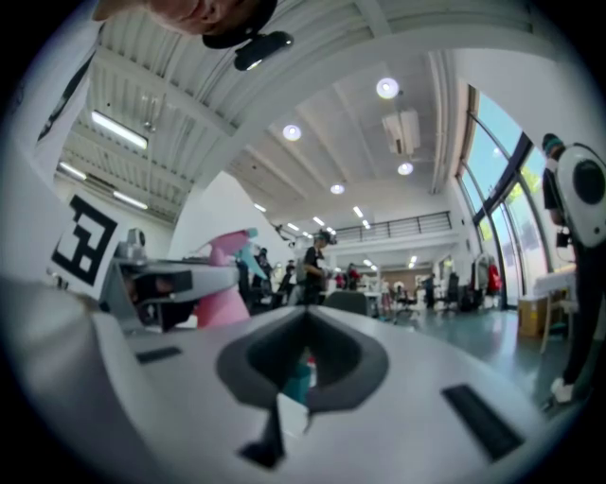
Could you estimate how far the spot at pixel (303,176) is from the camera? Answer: roughly 6.88 meters
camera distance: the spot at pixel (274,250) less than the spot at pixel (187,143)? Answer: no
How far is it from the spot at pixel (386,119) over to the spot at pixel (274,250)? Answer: roughly 5.38 meters
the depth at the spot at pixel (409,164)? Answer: roughly 4.10 meters
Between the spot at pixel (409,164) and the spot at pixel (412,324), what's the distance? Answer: roughly 5.00 meters
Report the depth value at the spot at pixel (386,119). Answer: roughly 3.03 meters
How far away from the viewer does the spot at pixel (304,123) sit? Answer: roughly 4.34 meters
